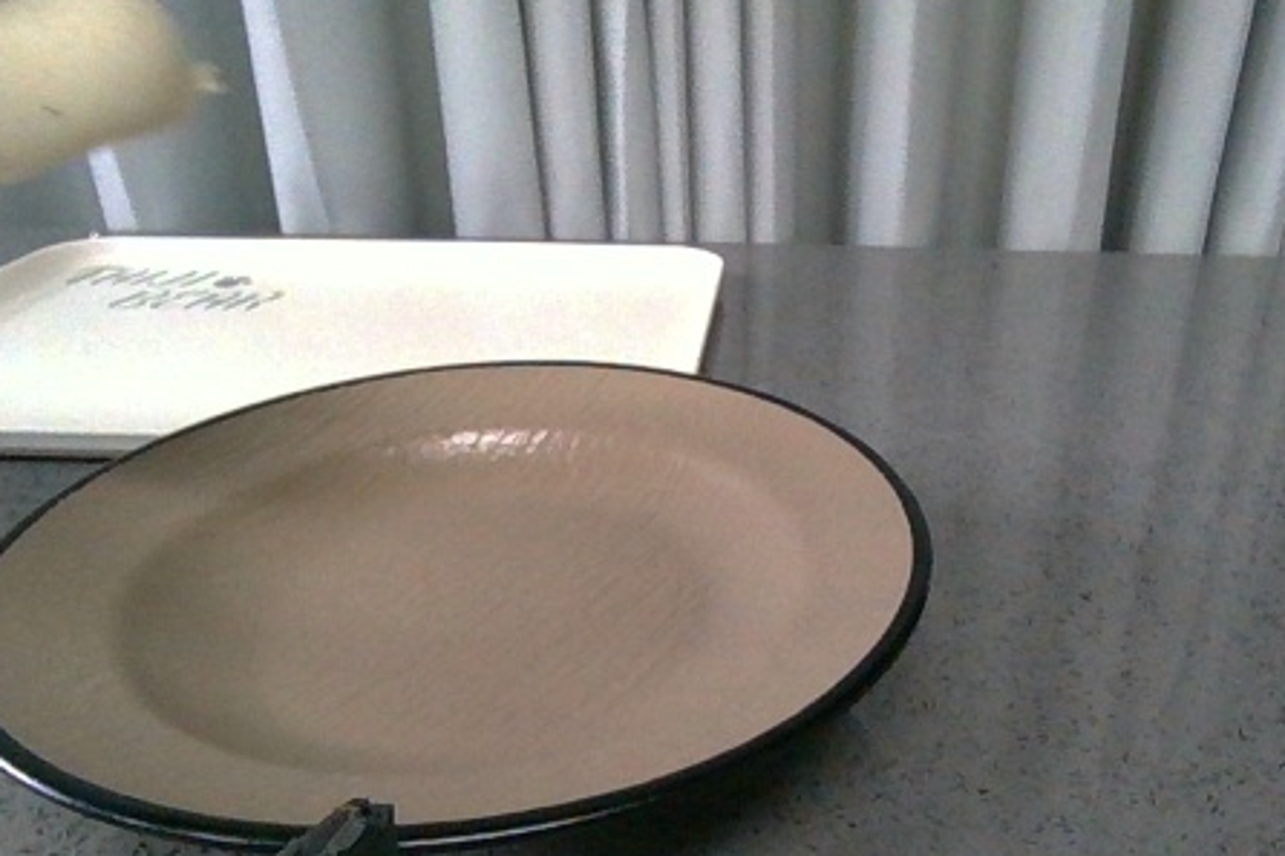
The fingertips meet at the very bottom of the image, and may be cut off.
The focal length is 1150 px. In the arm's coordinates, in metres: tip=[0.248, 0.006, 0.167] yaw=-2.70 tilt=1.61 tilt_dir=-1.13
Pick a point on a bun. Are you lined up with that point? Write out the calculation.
Bun: at (24, 70)
Where the gripper would land if lowered straight down: below the image
Offset right in the image ≈ -0.176 m
Offset up in the image ≈ 0.211 m
Image right, in the arm's axes = (cos(yaw), sin(yaw)) = (cos(-2.70), sin(-2.70)) = (-0.904, -0.427)
Image up, in the arm's axes = (-sin(yaw), cos(yaw)) = (0.427, -0.904)
Move = offset right * image right + offset up * image up = -0.176 * (-0.904, -0.427) + 0.211 * (0.427, -0.904) = (0.249, -0.116) m
Target = tip + move = (0.248, 0.006) + (0.249, -0.116) = (0.497, -0.110) m
Length of the move = sqrt(0.249^2 + (-0.116)^2) = 0.275 m
Lined up (within 0.02 m)? 0.275 >= 0.02, so no
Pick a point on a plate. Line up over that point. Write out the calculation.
Plate: at (445, 580)
Where the gripper would land if lowered straight down: below the image
Offset right in the image ≈ -0.095 m
Offset up in the image ≈ 0.203 m
Image right, in the arm's axes = (cos(yaw), sin(yaw)) = (cos(-2.70), sin(-2.70)) = (-0.904, -0.427)
Image up, in the arm's axes = (-sin(yaw), cos(yaw)) = (0.427, -0.904)
Move = offset right * image right + offset up * image up = -0.095 * (-0.904, -0.427) + 0.203 * (0.427, -0.904) = (0.173, -0.143) m
Target = tip + move = (0.248, 0.006) + (0.173, -0.143) = (0.421, -0.137) m
Length of the move = sqrt(0.173^2 + (-0.143)^2) = 0.224 m
Already lined up (within 0.02 m)? 0.224 >= 0.02, so no
